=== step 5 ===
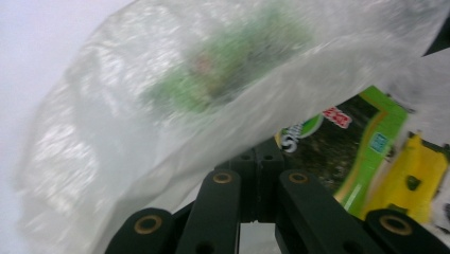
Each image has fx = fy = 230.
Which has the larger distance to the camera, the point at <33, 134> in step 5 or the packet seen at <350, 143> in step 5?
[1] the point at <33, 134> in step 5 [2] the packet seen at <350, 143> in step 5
2

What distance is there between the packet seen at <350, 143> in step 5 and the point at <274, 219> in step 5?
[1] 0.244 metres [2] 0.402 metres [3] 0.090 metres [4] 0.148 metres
3

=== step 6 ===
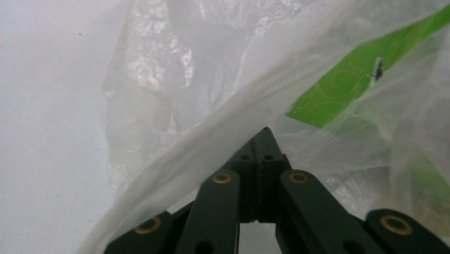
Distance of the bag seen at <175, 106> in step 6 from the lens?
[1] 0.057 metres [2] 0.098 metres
2

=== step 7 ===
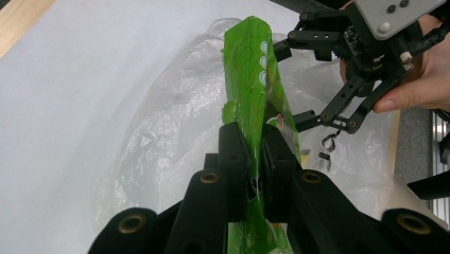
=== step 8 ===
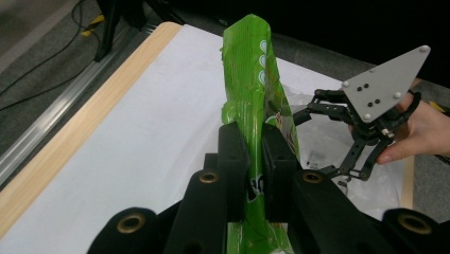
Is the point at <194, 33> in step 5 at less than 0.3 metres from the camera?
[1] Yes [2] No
1

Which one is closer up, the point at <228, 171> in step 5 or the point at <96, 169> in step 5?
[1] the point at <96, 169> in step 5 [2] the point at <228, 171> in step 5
2

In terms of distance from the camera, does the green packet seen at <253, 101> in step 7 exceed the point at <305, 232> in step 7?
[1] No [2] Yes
2

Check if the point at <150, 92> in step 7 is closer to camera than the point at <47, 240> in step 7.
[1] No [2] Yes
1

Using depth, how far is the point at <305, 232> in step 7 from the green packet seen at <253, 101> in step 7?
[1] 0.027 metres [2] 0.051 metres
2

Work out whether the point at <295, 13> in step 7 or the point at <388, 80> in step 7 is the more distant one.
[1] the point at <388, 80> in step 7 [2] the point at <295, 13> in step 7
2

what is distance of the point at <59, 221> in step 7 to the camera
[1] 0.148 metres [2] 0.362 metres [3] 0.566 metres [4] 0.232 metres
4

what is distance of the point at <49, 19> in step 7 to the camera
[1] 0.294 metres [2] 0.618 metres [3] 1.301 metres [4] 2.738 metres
1

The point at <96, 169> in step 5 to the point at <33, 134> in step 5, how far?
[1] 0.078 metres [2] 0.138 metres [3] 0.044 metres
3

